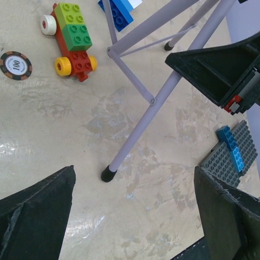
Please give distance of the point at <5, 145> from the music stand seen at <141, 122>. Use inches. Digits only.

6.8

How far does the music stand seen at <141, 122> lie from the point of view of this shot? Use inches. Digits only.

12.3

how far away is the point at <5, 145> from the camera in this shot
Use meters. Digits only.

0.300

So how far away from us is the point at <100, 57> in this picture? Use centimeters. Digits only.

42.1

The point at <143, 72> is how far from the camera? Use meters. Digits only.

0.484

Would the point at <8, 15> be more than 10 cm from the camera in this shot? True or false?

true

